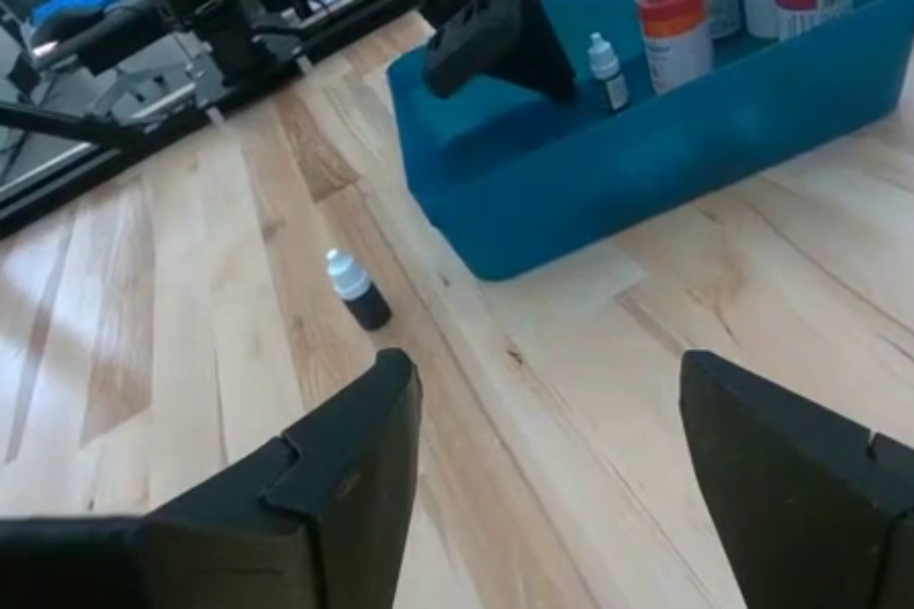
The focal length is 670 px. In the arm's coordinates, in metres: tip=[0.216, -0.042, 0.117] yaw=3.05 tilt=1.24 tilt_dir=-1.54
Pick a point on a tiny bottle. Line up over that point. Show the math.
Tiny bottle: at (602, 60)
Spot straight below the gripper: below the image
Gap right in the image ≈ 0.026 m
Gap up in the image ≈ 0.318 m
Image right, in the arm's axes = (cos(yaw), sin(yaw)) = (cos(3.05), sin(3.05)) = (-0.996, 0.091)
Image up, in the arm's axes = (-sin(yaw), cos(yaw)) = (-0.091, -0.996)
Move = gap right * image right + gap up * image up = 0.026 * (-0.996, 0.091) + 0.318 * (-0.091, -0.996) = (-0.055, -0.314) m
New position = tip + move = (0.216, -0.042) + (-0.055, -0.314) = (0.161, -0.356) m
Length of the move = sqrt((-0.055)^2 + (-0.314)^2) = 0.319 m
Lined up to begin with (within 0.02 m)? 0.319 >= 0.02, so no
